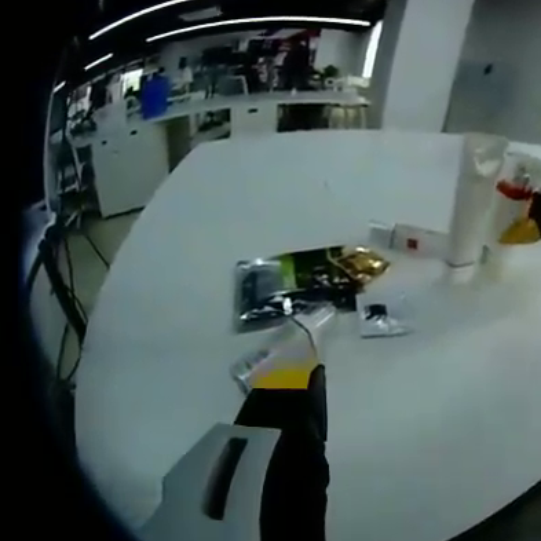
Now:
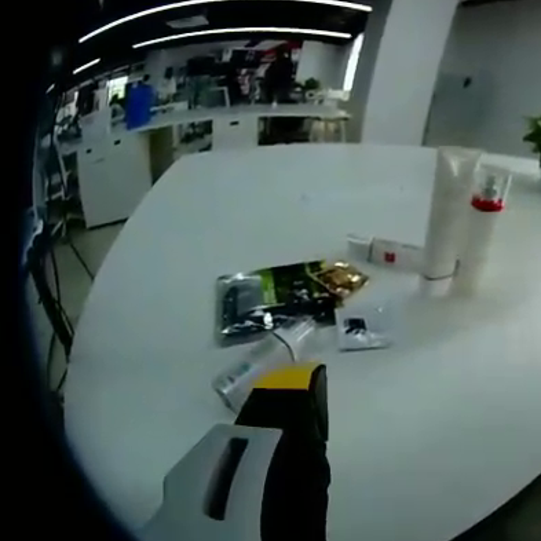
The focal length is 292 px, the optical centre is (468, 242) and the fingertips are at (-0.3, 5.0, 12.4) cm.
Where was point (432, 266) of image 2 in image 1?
[456, 253]
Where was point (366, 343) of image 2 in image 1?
[387, 330]
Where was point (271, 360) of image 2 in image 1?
[290, 346]
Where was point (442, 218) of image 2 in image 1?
[466, 205]
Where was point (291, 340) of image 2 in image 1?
[310, 326]
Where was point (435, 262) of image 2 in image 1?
[459, 249]
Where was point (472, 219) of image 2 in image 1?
[497, 206]
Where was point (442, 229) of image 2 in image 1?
[466, 216]
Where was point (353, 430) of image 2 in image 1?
[366, 420]
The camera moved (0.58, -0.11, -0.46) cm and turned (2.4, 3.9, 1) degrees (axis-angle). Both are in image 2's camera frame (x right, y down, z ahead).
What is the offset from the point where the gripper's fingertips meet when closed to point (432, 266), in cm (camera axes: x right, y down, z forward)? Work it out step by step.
In image 1: (456, 253)
Lens distortion: small
With the camera's turn undone = (456, 253) rotated by (-2.4, -3.9, -1) degrees = (436, 266)
Disparity in x = 436 − 432 = 4 px, too small to triangulate
Depth ≈ 33.6 cm
Right of the camera = (x − centre x) × depth ÷ focal length = (432 − 468) × 33.6 ÷ 292 = -4.1 cm
Down from the camera = (y − centre y) × depth ÷ focal length = (266 − 242) × 33.6 ÷ 292 = 2.8 cm
Offset = (right, down, depth) − fingertips = (-4.1, 2.8, 33.6) − (-0.3, 5.0, 12.4) = (-3.8, -2.2, 21.2) cm
Would closing now pinch that exact spot? no
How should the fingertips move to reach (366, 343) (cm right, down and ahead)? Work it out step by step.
In image 1: (387, 330)
Lens distortion: too large to triangulate
Depth ≈ 26.8 cm
Right of the camera ≈ -10.2 cm
Down from the camera ≈ 10.1 cm
Offset = (right, down, depth) − fingertips = (-10.2, 10.1, 26.8) − (-0.3, 5.0, 12.4) = (-9.9, 5.1, 14.4) cm
Would closing now pinch that exact spot? no
